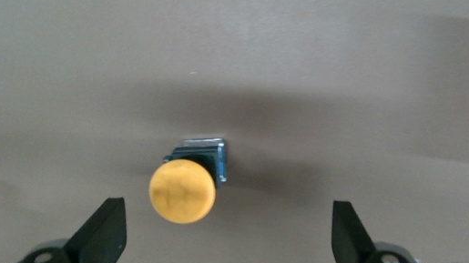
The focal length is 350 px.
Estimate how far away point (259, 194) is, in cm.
28.5
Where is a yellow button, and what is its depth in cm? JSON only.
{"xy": [181, 185], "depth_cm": 20.7}
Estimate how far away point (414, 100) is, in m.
0.278
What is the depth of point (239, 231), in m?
0.288
